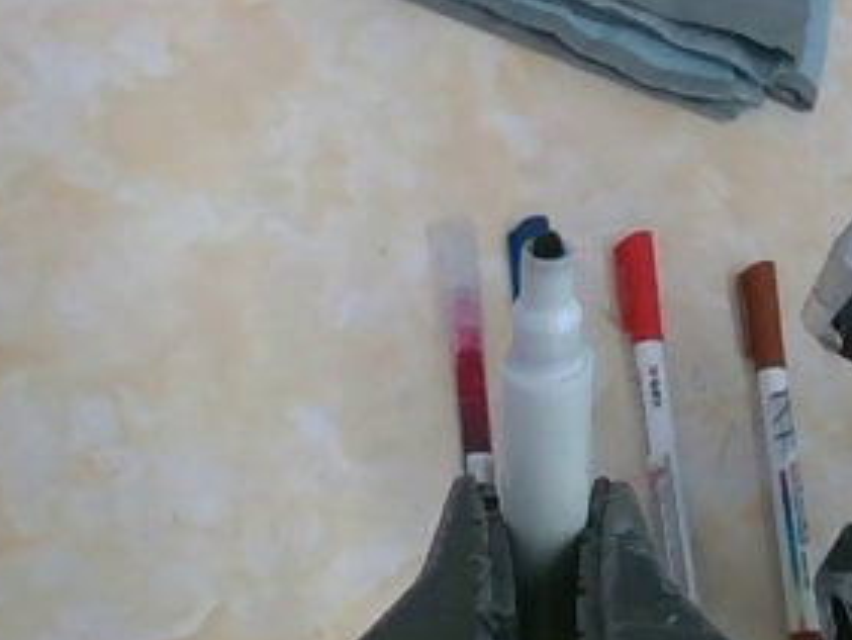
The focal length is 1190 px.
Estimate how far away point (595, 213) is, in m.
0.431
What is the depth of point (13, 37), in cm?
38.5
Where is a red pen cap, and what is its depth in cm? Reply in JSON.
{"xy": [635, 253], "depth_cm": 41.8}
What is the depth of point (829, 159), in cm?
47.4
